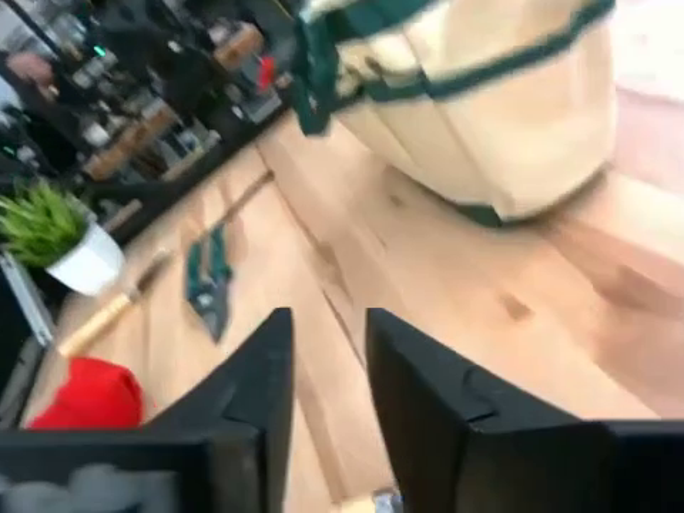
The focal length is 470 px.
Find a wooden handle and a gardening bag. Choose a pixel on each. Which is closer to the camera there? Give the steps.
Wooden handle: at (86, 334), depth: about 51.4 cm
Gardening bag: at (465, 83), depth: about 18.8 cm
Depths: 18.8 < 51.4
Closer to the camera: gardening bag
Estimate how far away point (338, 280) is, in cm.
33.1
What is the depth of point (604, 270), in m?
0.213
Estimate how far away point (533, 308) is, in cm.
22.2
